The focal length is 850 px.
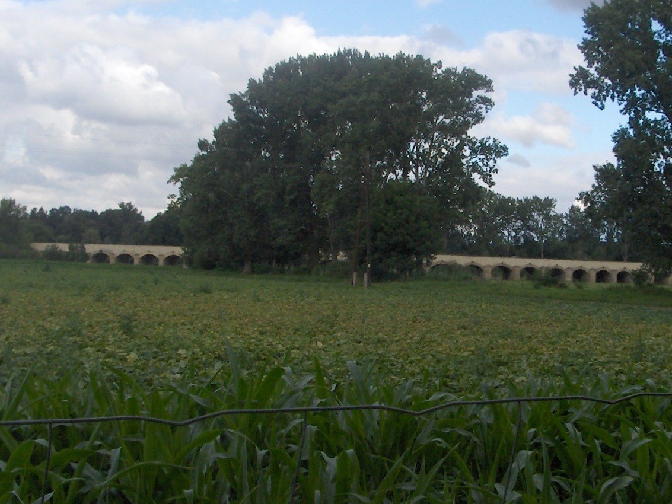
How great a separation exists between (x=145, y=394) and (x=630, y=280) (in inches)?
2659

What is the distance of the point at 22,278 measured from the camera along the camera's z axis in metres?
27.6

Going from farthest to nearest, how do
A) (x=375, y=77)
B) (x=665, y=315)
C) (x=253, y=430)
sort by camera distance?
(x=375, y=77), (x=665, y=315), (x=253, y=430)

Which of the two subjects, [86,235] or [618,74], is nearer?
[618,74]

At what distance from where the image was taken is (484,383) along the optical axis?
5800 millimetres

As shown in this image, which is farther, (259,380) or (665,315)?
(665,315)

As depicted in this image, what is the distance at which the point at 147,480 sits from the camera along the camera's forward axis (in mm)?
3074

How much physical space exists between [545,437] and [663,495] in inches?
24.9

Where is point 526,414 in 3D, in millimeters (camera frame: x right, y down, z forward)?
(923, 785, 4084)

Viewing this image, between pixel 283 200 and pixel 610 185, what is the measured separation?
68.5ft

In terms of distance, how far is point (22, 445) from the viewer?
2916mm

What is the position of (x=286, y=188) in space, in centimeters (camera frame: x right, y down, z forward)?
(-276, -355, 4735)

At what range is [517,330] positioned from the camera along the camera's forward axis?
44.4ft

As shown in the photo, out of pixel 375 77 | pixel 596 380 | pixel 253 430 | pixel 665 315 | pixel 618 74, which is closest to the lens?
pixel 253 430

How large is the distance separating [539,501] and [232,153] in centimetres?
4814

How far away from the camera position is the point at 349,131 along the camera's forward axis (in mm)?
42686

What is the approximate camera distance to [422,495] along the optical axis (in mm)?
2885

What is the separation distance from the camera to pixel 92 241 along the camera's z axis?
79.3 m

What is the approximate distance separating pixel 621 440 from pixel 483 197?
4204cm

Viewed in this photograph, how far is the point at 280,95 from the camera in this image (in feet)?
162

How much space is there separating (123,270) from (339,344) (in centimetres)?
4053

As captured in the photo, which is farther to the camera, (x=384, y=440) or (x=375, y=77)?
(x=375, y=77)

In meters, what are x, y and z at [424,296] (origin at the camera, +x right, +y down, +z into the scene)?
(2.91, 1.46, 27.58)
